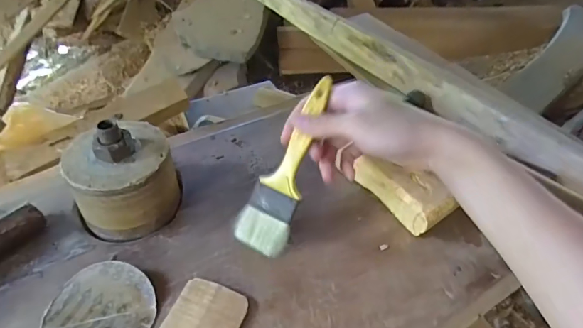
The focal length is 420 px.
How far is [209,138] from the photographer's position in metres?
0.546

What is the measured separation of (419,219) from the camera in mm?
421

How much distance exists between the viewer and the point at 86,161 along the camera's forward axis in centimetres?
40.8

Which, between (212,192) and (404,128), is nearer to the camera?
(404,128)

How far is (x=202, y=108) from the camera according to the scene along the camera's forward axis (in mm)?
762

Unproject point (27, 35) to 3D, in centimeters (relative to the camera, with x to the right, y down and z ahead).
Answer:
(-127.2, -61.8, 203.7)

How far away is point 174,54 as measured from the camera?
1.642 m

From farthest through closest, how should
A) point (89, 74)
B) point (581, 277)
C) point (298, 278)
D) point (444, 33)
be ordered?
point (444, 33) → point (89, 74) → point (298, 278) → point (581, 277)

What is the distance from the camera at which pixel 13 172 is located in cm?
59.2

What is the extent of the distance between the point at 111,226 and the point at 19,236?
3.44 inches

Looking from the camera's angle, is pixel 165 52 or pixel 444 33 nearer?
pixel 165 52

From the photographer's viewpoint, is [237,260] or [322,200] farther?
[322,200]

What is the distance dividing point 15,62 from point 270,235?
2.231 m

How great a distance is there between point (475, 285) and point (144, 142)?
354 mm

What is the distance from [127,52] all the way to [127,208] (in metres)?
1.825

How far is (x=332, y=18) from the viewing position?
2.272 feet

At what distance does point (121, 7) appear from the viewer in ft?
6.924

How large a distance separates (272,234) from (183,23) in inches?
59.62

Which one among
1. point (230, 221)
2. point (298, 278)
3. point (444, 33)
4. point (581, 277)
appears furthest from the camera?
point (444, 33)

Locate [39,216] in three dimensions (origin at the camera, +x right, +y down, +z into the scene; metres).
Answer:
(-0.252, 0.053, 0.423)

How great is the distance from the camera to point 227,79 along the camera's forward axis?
167.4 cm

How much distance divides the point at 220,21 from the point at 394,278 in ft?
4.915

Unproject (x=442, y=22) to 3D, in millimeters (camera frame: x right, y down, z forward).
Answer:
(857, -804, 2400)
